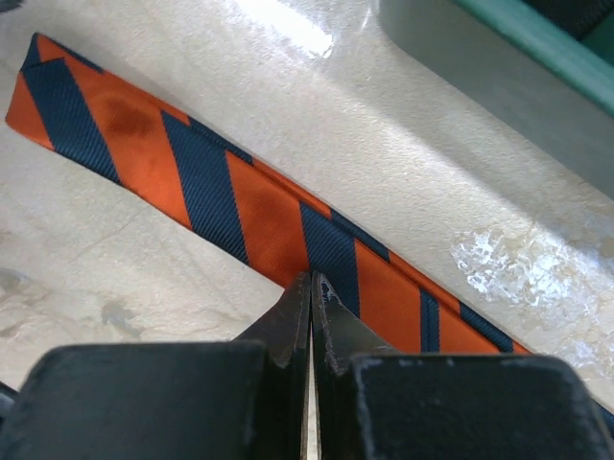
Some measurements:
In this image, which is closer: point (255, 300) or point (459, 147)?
point (459, 147)

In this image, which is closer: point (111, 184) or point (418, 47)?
point (418, 47)

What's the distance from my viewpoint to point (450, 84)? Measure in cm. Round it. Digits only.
13

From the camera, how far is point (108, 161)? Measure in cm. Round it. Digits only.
14

